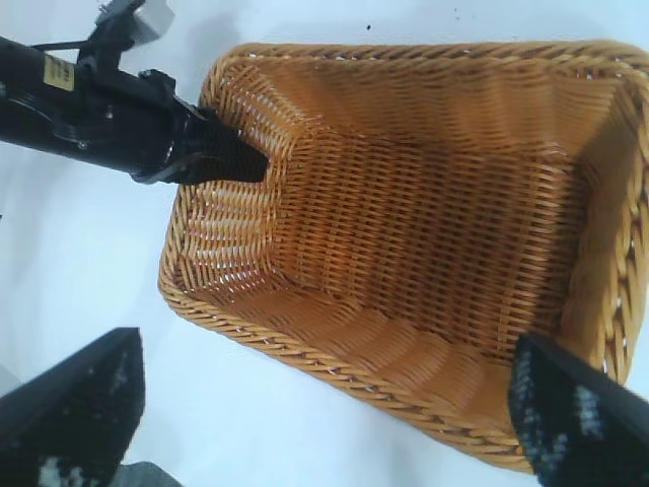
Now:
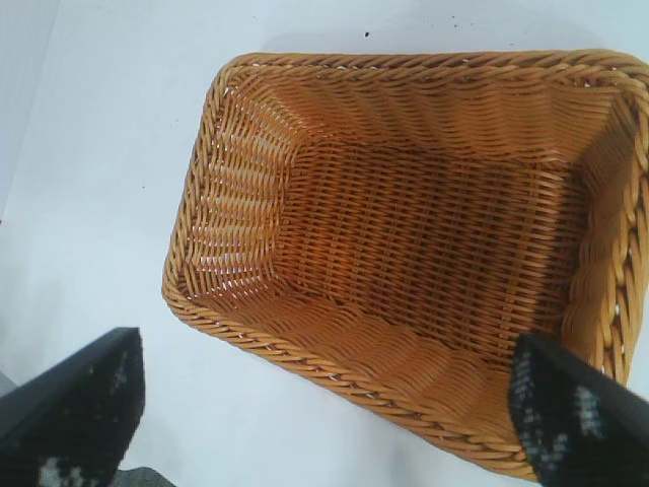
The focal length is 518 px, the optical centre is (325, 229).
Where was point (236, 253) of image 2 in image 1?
[233, 246]
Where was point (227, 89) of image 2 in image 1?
[223, 80]
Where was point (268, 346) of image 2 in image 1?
[266, 340]
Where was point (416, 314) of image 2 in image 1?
[415, 307]
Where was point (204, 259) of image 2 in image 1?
[200, 252]
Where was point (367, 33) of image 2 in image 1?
[369, 27]
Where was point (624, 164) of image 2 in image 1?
[626, 157]
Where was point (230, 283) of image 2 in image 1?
[227, 277]
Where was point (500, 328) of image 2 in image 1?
[499, 321]
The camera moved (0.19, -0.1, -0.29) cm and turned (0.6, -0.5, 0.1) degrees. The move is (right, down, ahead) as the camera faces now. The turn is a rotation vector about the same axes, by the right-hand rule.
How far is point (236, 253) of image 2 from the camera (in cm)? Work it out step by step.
Same point in image 1: (233, 246)
Lens distortion: small
Corrected for the turn = (233, 246) rotated by (-0.6, 0.5, -0.1) degrees = (238, 252)
Parallax in x = 238 - 236 = 2 px, too small to triangulate
Depth by eye: about 37.9 cm
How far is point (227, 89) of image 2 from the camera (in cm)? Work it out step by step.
Same point in image 1: (223, 80)
Lens distortion: small
Corrected for the turn = (223, 80) rotated by (-0.6, 0.5, -0.1) degrees = (228, 86)
Parallax in y = 86 - 89 = -3 px, too small to triangulate
Depth by eye: about 35.4 cm
